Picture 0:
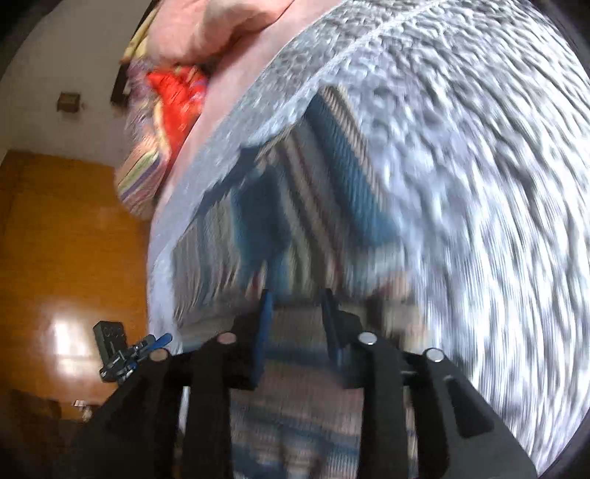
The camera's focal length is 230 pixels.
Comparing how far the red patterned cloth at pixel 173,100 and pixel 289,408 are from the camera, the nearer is pixel 289,408.
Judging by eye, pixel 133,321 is 149 cm from the camera.
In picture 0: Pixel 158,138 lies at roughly 57 cm from the camera.
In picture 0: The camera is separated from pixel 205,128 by 47 cm.
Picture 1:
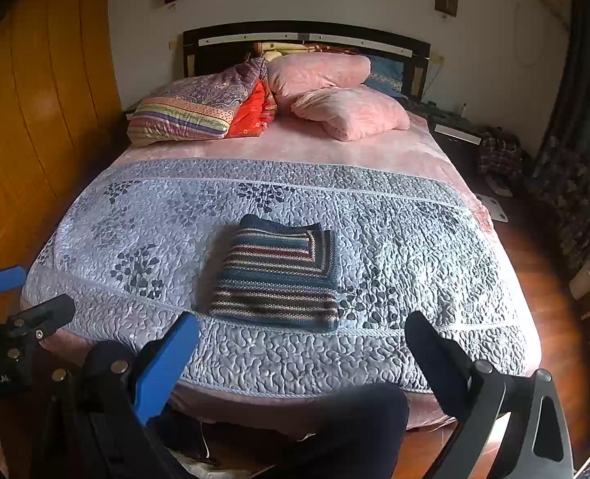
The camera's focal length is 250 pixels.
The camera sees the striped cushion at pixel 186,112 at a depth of 89 cm.
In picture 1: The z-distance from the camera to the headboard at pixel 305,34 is 139 cm.
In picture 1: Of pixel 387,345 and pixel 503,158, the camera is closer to pixel 387,345.
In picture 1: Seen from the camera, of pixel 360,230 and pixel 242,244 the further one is pixel 360,230.
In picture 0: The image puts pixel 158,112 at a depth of 56 cm.
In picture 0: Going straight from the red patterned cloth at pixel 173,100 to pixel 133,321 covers 179 cm.
